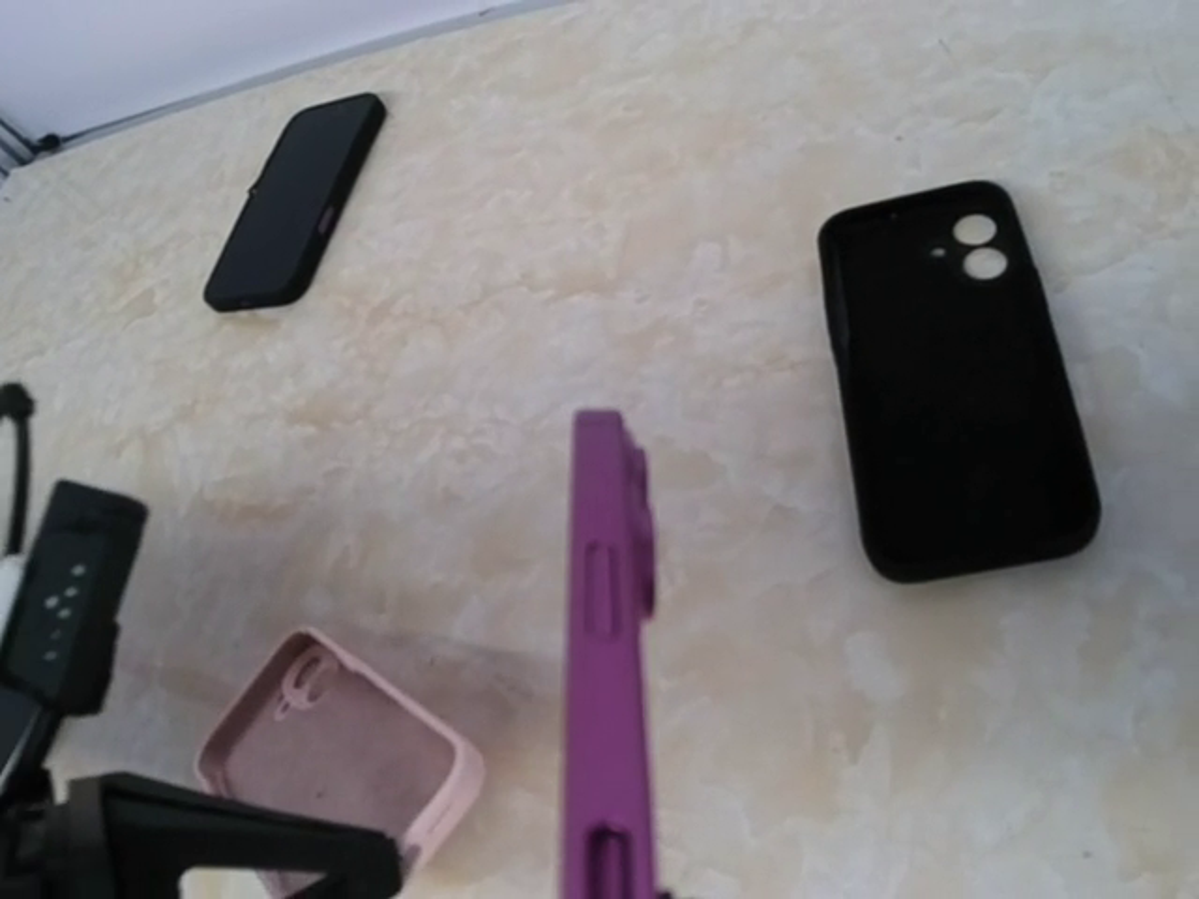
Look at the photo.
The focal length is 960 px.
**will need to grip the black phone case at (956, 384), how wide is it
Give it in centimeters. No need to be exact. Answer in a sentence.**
To grasp the black phone case at (956, 384), the gripper must open about 8 centimeters.

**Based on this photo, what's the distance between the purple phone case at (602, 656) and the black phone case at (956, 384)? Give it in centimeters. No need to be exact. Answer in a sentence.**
The purple phone case at (602, 656) and the black phone case at (956, 384) sit about 25 centimeters from each other.

